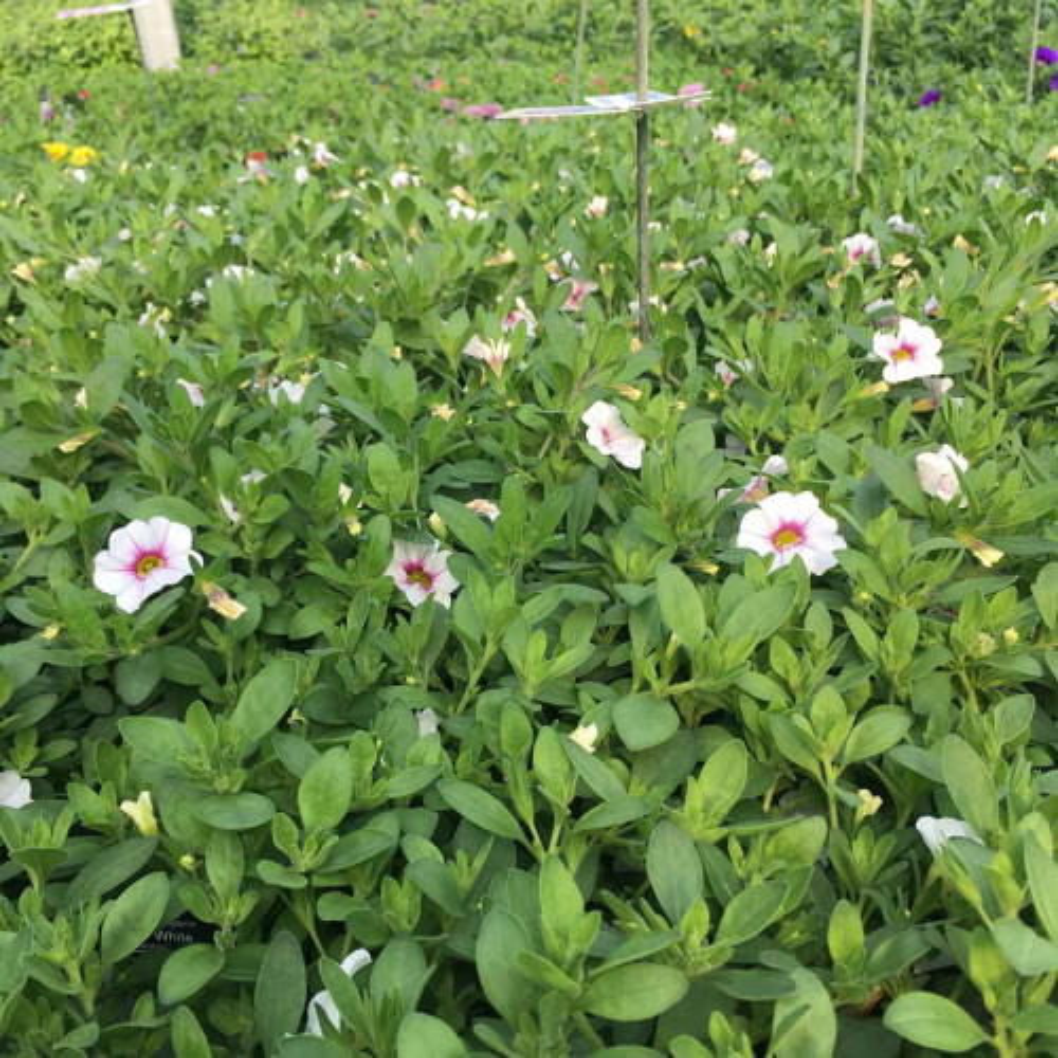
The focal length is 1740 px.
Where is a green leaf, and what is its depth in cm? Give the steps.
Location: (673, 870)
Endpoints: (665, 822), (678, 923)
Apparent size = √((678 - 665)² + (923 - 822)²) = 102 px
Actual size ≈ 2.2 cm
Depth = focal length × actual size / apparent size = 1740 × 2.2 / 102 = 37.5 cm
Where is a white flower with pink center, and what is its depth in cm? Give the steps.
Location: (142, 561)
Endpoints: (100, 589), (189, 530)
Apparent size = √((189 - 100)² + (589 - 530)²) = 107 px
Actual size ≈ 2.9 cm
Depth = focal length × actual size / apparent size = 1740 × 2.9 / 107 = 47.2 cm
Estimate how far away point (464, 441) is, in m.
0.53
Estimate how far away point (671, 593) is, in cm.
43.1
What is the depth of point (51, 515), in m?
0.51
